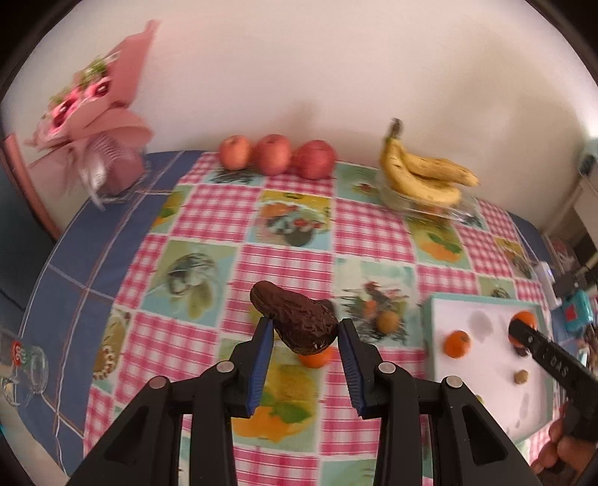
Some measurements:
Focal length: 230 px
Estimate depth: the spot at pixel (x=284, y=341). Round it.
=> around 13 centimeters
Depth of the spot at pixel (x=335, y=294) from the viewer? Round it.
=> around 28 centimeters
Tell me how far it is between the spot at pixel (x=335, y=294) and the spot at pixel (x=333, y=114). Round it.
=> around 34 centimeters
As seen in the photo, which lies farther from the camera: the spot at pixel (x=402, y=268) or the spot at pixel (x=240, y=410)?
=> the spot at pixel (x=402, y=268)
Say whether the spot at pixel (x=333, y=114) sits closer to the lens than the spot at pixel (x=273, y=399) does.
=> no
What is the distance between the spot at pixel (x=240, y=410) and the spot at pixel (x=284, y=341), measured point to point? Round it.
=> around 6 centimeters
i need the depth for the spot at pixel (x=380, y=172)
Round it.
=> around 36 centimeters
